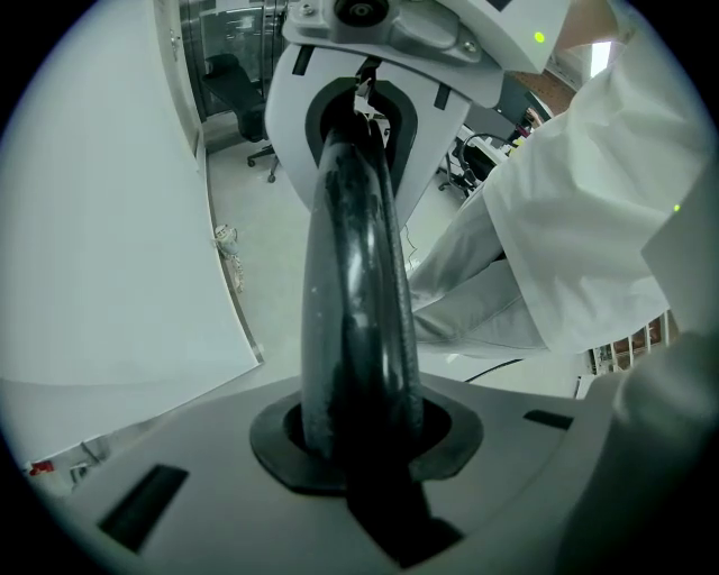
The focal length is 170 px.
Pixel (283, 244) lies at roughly 109.3 cm from the camera.
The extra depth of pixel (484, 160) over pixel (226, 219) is 25.1 cm.
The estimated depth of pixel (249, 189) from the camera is 119.3 cm.
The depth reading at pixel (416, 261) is 131.9 cm.
